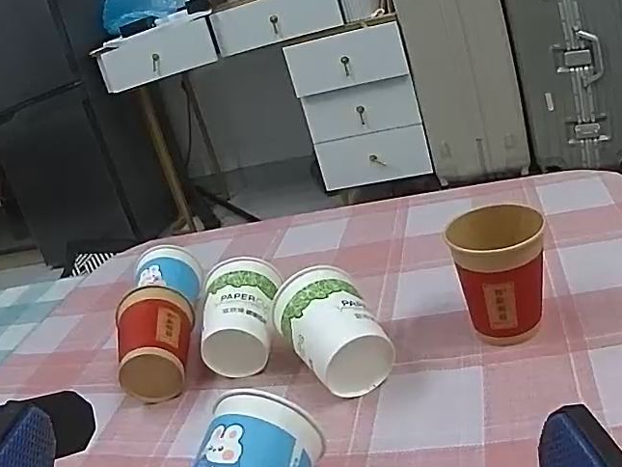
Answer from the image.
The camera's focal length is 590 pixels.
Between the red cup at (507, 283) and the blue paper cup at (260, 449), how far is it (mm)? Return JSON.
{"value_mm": 200}
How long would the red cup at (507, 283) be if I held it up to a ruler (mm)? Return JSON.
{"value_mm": 103}
